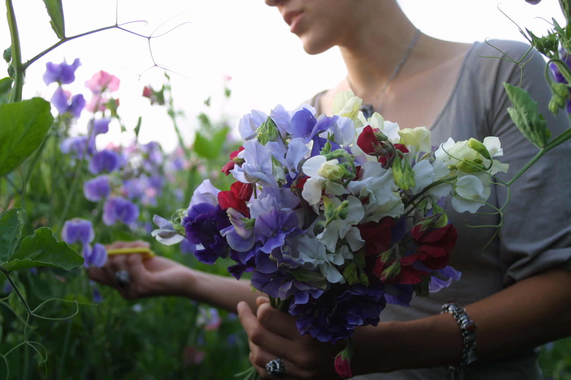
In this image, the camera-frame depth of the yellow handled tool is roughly 0.849 m.
